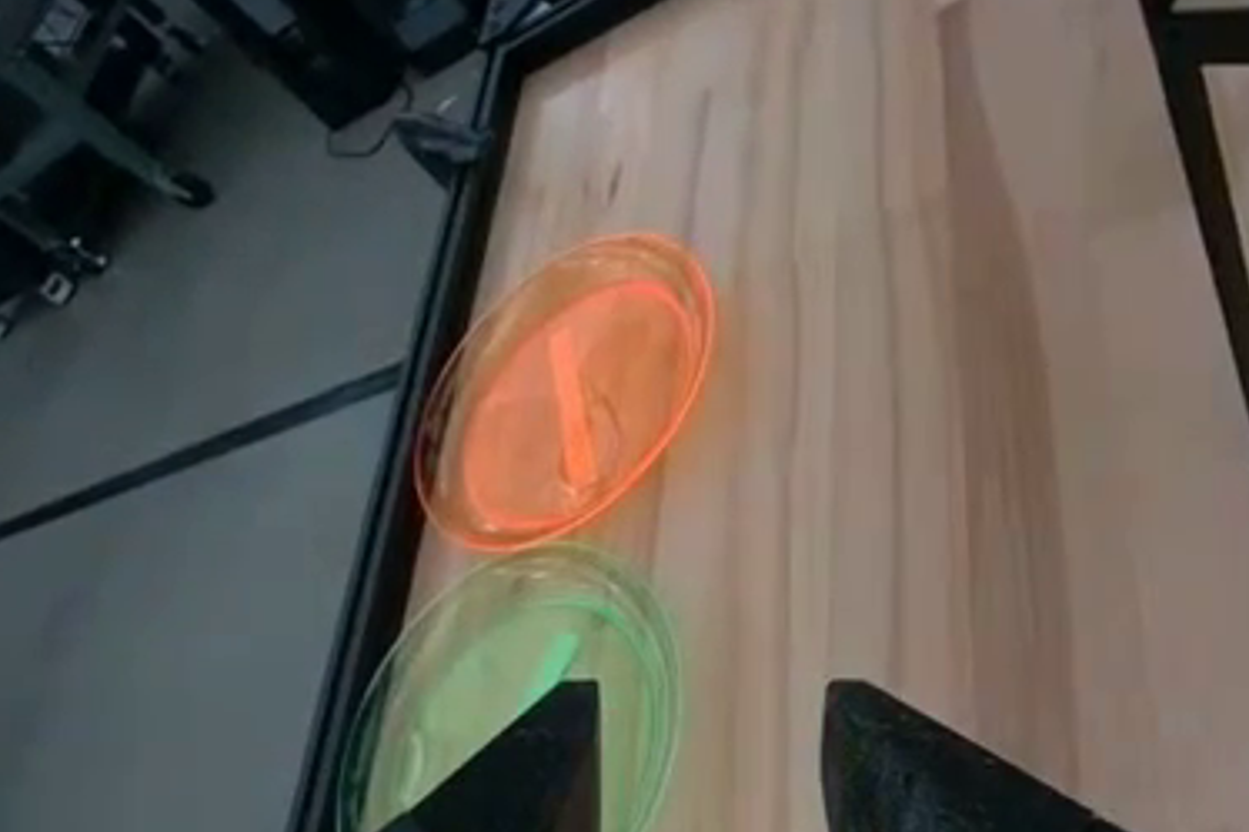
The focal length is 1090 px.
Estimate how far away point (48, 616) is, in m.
2.67
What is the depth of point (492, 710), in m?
0.41
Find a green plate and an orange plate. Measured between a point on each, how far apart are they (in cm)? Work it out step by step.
Green plate: pixel (546, 619), depth ~ 41.9 cm
Orange plate: pixel (576, 369), depth ~ 47.9 cm
Gap in the image plane ~ 10.7 cm
Depth gap = 47.9 - 41.9 = 6.0 cm
Straight-line distance = sqrt(gap in the image plane**2 + depth gap**2) = sqrt(10.7**2 + 6.0**2) = 12.3 cm
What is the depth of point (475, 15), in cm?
280.2
